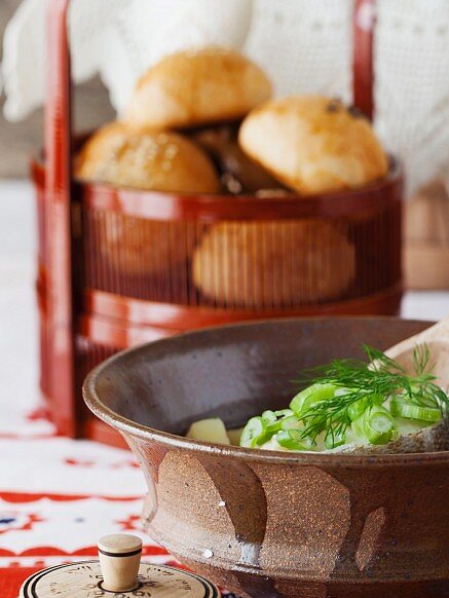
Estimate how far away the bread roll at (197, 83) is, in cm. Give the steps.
Edges: (122, 116), (272, 91)
Physical size: about 7.4 cm
Apparent size = sqrt((272 - 122)^2 + (116 - 91)^2) = 152 px
Focal length: about 2990 px
Distance from the camera = focal length * physical size / apparent size = 2990 * 7.4 / 152 = 145.6 cm
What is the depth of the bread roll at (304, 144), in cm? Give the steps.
Edges: (240, 146), (383, 147)
Physical size: about 6.8 cm
Apparent size = sqrt((383 - 240)^2 + (147 - 146)^2) = 143 px
Distance from the camera = focal length * physical size / apparent size = 2990 * 6.8 / 143 = 142.2 cm
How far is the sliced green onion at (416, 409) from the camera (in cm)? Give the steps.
Edges: (391, 408), (442, 416)
Physical size: about 2.1 cm
Apparent size = sqrt((442 - 391)^2 + (416 - 408)^2) = 52 px
Distance from the camera = focal length * physical size / apparent size = 2990 * 2.1 / 52 = 120.8 cm
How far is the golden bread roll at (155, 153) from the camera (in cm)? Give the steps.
Edges: (77, 159), (219, 184)
Physical size: about 6.8 cm
Apparent size = sqrt((219 - 77)^2 + (184 - 159)^2) = 144 px
Distance from the camera = focal length * physical size / apparent size = 2990 * 6.8 / 144 = 141.2 cm
